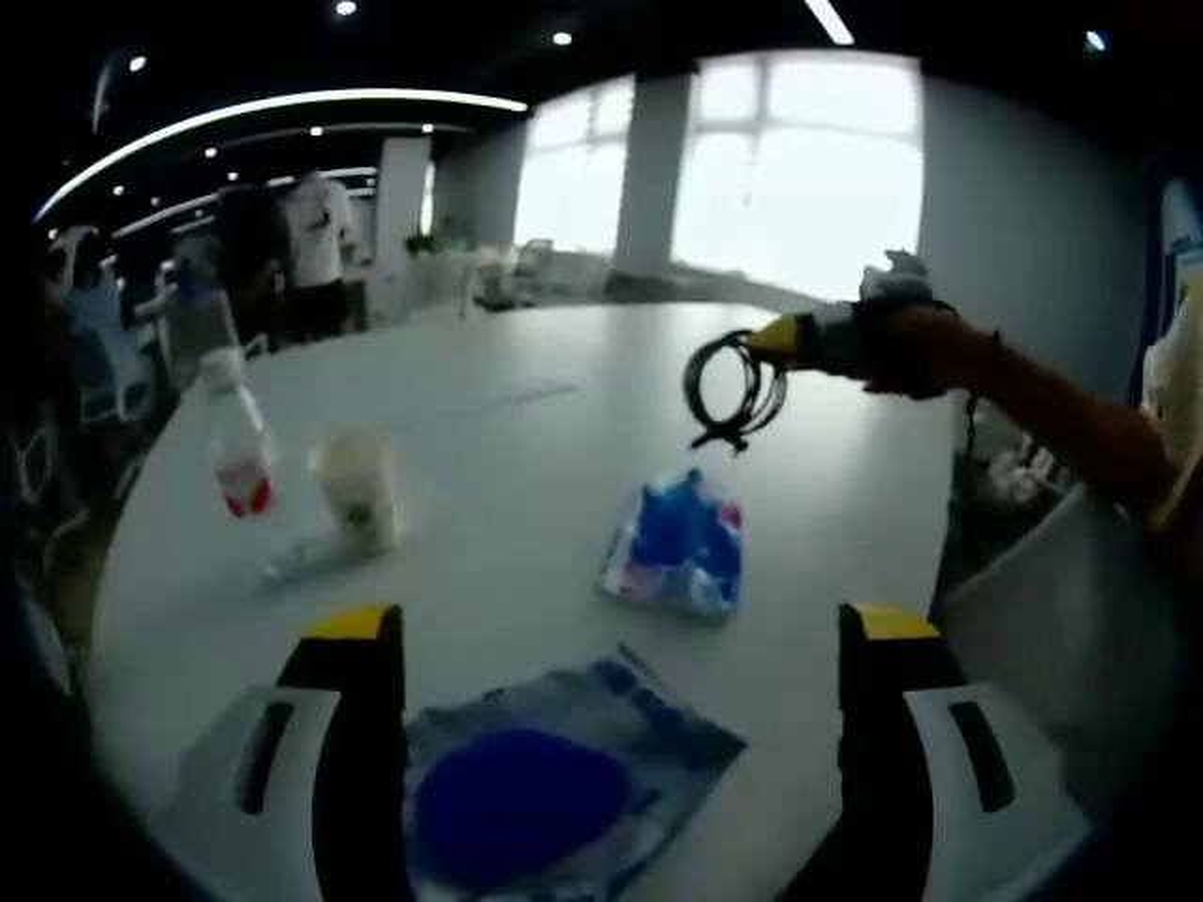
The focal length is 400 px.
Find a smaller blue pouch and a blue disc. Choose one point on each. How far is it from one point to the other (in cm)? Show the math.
Smaller blue pouch: at (677, 545), depth ~ 29.9 cm
Blue disc: at (536, 780), depth ~ 13.7 cm
Difference across the image ~ 11.8 cm
Depth difference = 29.9 - 13.7 = 16.2 cm
Distance = sqrt(difference across the image**2 + depth difference**2) = sqrt(11.8**2 + 16.2**2) = 20.0 cm
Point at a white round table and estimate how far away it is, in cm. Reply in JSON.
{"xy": [527, 470], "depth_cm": 40.0}
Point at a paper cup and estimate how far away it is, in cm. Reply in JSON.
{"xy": [356, 487], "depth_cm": 23.2}
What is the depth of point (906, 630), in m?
0.072
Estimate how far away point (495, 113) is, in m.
3.620
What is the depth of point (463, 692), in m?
0.185
